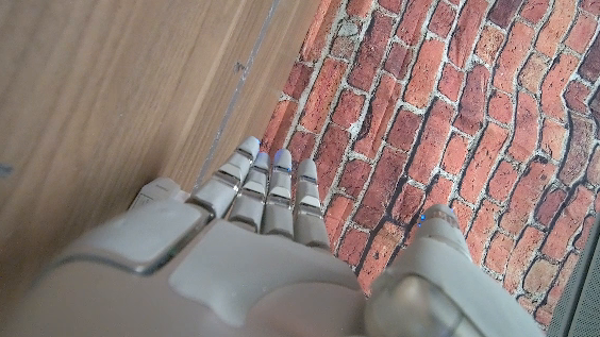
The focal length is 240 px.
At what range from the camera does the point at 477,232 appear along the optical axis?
0.57 m

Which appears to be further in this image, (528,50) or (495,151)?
(528,50)

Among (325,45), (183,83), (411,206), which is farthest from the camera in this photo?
(325,45)

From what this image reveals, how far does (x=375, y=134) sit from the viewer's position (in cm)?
56.6

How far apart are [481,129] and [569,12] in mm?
378

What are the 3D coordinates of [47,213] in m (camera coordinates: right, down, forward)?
(-0.135, 0.022, 0.125)

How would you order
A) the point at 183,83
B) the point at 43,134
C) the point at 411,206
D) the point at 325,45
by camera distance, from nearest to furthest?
the point at 43,134
the point at 183,83
the point at 411,206
the point at 325,45

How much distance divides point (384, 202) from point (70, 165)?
546 millimetres

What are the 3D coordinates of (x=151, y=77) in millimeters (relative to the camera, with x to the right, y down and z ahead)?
(-100, -56, 162)

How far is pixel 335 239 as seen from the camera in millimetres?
583

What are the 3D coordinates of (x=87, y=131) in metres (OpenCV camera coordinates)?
(-0.117, -0.019, 0.131)

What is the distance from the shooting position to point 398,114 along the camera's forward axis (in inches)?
22.36

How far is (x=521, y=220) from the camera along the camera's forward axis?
0.58 metres

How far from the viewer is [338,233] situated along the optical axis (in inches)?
22.88

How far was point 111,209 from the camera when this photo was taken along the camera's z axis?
0.561 ft

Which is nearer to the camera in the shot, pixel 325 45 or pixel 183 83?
pixel 183 83

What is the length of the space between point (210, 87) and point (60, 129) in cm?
14.1

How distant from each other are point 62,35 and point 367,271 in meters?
0.63

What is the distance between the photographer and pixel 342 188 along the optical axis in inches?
22.21

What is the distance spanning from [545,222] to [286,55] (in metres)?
0.73

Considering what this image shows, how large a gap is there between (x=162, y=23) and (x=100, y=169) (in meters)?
0.09

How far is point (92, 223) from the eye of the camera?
15.8 cm
